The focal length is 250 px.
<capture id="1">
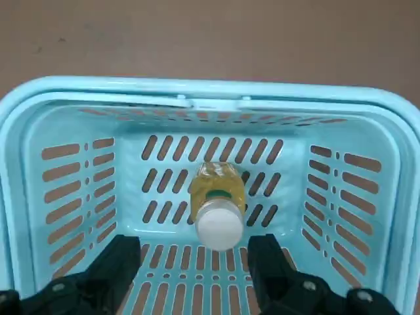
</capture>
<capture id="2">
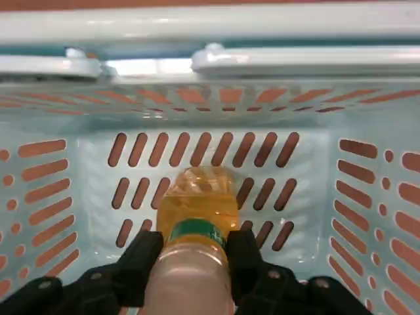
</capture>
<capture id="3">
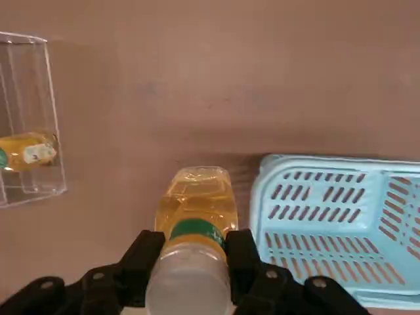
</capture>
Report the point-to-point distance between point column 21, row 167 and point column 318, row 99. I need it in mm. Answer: 568 mm.
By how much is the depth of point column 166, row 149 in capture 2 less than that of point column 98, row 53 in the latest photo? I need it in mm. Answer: 224 mm.
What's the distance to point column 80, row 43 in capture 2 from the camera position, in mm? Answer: 77 mm.
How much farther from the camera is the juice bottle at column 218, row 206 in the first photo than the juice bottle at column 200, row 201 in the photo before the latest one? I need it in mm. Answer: 39 mm.
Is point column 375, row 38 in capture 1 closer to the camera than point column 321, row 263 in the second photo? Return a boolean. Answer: False
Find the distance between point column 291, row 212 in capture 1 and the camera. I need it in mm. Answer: 370 mm.
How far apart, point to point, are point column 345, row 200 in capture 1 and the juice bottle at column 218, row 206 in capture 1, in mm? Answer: 141 mm.
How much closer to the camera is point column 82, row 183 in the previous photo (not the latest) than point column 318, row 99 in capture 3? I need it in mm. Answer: 227 mm.
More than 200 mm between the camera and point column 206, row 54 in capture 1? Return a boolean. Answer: True
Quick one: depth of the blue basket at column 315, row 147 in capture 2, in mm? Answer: 251 mm.
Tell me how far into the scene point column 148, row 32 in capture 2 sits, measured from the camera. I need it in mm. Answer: 74 mm.
